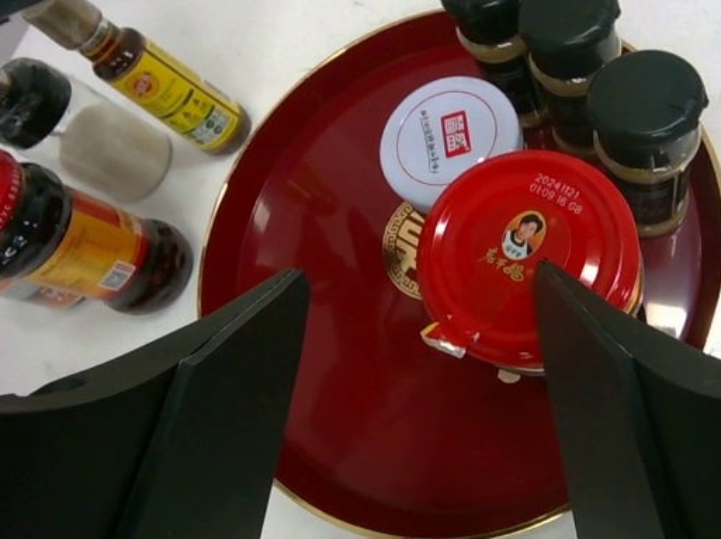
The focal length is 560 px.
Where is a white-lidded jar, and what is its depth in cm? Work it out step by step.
Position in the image: (450, 132)
Endpoints: (383, 176), (502, 96)
Size in the image = √((502 − 383)² + (176 − 96)²) = 143 px
Real size ≈ 6.0 cm
Distance = focal length × real size ÷ size in the image = 560 × 6.0 ÷ 143 = 23.5 cm
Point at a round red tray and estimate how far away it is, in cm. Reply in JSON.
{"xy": [338, 427], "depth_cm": 30.2}
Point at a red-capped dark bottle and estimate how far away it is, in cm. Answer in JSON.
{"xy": [85, 251], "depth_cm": 31.2}
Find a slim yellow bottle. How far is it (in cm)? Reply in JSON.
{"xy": [162, 83], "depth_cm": 34.6}
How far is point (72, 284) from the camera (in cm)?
31.8
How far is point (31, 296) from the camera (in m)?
0.379
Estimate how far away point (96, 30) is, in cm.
30.8
